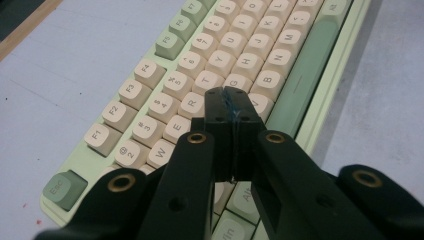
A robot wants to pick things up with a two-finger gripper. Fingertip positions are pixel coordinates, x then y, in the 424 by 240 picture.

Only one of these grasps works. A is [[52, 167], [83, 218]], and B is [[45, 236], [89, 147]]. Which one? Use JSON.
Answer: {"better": "A", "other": "slips"}

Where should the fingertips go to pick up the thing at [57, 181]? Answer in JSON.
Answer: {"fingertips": [[42, 179], [95, 202]]}

